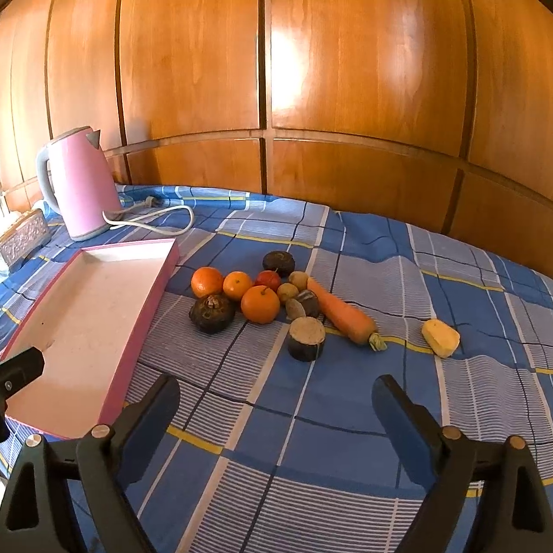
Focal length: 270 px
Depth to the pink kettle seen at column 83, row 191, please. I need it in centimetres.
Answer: 40.4 centimetres
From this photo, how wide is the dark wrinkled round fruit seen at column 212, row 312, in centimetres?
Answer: 4.5 centimetres
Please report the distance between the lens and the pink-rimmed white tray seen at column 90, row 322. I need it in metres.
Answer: 0.268 metres
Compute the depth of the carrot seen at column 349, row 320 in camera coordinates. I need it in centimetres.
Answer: 26.1 centimetres
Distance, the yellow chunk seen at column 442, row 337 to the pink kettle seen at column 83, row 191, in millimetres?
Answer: 651 millimetres
